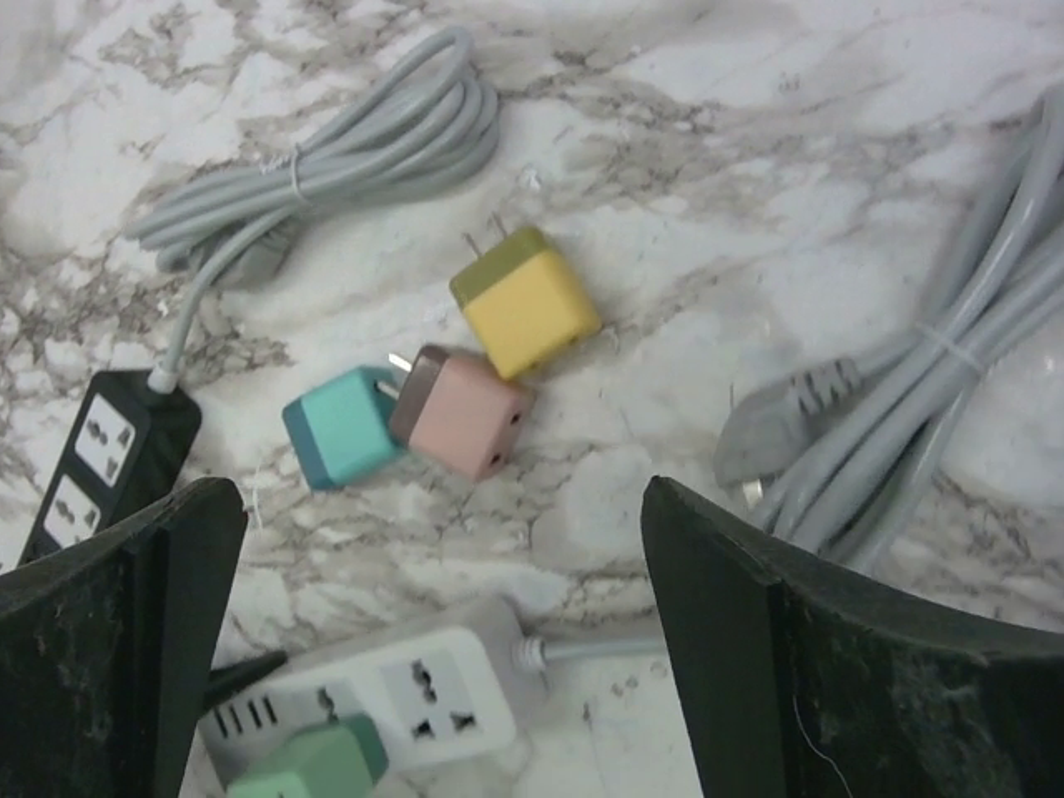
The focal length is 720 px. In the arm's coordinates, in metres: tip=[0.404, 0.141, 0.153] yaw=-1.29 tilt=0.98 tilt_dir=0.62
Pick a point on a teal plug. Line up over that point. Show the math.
Teal plug: at (338, 414)
Spot straight below the gripper: (615, 459)
Offset right in the picture ≈ -0.108 m
Offset up in the picture ≈ 0.019 m
Picture right, in the arm's axes = (cos(yaw), sin(yaw)) = (cos(-1.29), sin(-1.29)) = (0.277, -0.961)
Picture up, in the arm's axes = (-sin(yaw), cos(yaw)) = (0.961, 0.277)
Move = offset right · picture right + offset up · picture up = -0.108 · (0.277, -0.961) + 0.019 · (0.961, 0.277) = (-0.012, 0.109) m
Goal = tip + move = (0.404, 0.141) + (-0.012, 0.109) = (0.392, 0.250) m
Length of the move = √((-0.012)² + 0.109²) = 0.110 m
Lined up already (within 0.02 m)? 0.110 ≥ 0.02, so no
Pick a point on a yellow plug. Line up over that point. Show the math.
Yellow plug: at (519, 295)
Spot straight below the gripper: (615, 459)
Offset right in the picture ≈ -0.027 m
Offset up in the picture ≈ 0.061 m
Picture right, in the arm's axes = (cos(yaw), sin(yaw)) = (cos(-1.29), sin(-1.29)) = (0.277, -0.961)
Picture up, in the arm's axes = (-sin(yaw), cos(yaw)) = (0.961, 0.277)
Move = offset right · picture right + offset up · picture up = -0.027 · (0.277, -0.961) + 0.061 · (0.961, 0.277) = (0.051, 0.043) m
Goal = tip + move = (0.404, 0.141) + (0.051, 0.043) = (0.455, 0.184) m
Length of the move = √(0.051² + 0.043²) = 0.067 m
Lined up already (within 0.02 m)? 0.067 ≥ 0.02, so no
